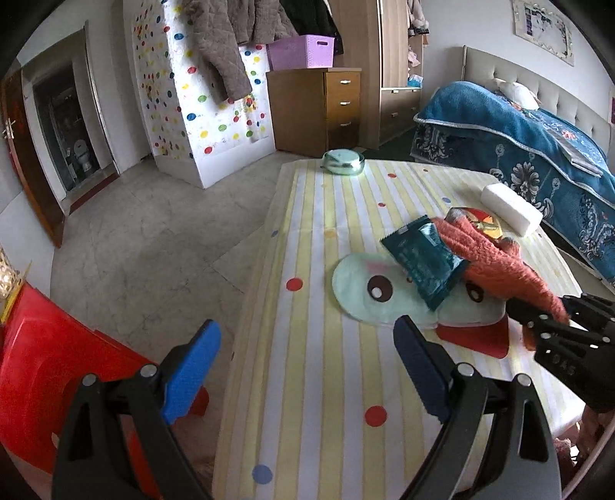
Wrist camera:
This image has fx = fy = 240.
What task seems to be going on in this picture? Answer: Grippers seem to be handling or sorting small items on a table.
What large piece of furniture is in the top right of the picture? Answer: It is a bed with a padded headboard.
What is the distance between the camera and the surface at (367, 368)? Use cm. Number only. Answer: 14.9
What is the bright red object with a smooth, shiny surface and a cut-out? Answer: A plastic chair
